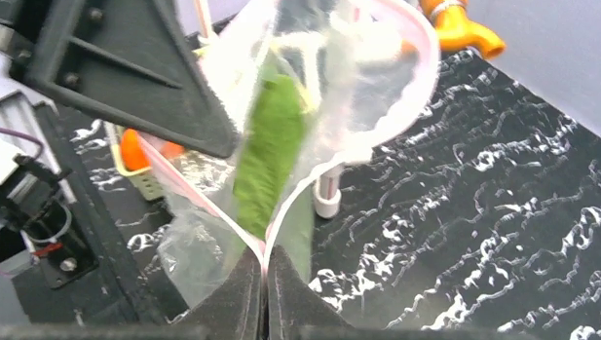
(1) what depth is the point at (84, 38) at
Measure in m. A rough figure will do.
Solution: 0.17
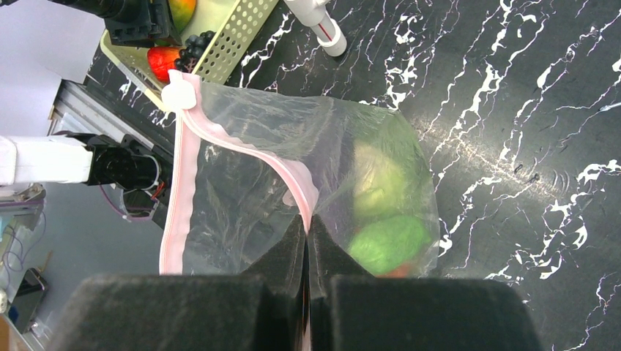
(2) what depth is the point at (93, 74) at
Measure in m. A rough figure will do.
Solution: 0.67
